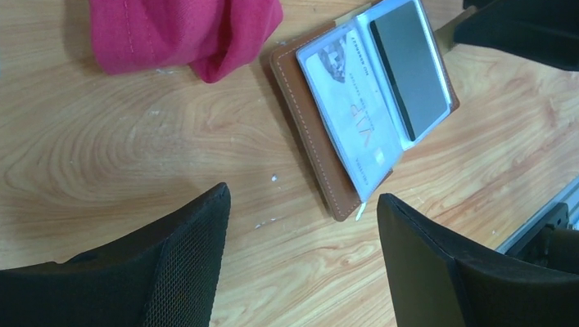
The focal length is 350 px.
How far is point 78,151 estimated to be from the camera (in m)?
0.135

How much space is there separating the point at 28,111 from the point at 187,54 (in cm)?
5.8

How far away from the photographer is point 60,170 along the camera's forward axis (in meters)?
0.132

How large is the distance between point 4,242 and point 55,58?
0.066 meters

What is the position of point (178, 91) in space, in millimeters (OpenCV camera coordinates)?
(-49, -32, 157)

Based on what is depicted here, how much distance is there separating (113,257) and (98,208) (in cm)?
6.5

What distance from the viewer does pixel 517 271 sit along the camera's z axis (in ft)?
0.223

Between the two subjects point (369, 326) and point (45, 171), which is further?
point (369, 326)

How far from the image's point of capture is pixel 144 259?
0.266 ft

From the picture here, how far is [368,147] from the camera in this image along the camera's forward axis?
21.2cm

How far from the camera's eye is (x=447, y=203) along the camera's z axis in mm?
295

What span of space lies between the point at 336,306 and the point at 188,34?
175 mm

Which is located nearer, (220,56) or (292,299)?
(220,56)

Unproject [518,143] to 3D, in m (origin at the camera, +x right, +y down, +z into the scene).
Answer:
(0.261, -0.023, 0.388)

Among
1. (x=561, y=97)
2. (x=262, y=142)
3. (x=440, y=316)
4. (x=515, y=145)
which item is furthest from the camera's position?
(x=561, y=97)

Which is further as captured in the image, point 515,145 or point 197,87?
point 515,145

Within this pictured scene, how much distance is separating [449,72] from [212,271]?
0.861ft

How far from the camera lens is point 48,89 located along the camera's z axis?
5.09 inches

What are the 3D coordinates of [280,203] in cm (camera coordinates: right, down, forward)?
(-0.5, 2.2, 19.1)

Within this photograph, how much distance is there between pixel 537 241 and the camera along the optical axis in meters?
0.405

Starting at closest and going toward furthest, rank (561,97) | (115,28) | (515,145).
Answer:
(115,28)
(515,145)
(561,97)

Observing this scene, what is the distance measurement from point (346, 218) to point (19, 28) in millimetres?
170

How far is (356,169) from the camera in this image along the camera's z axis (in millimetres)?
204
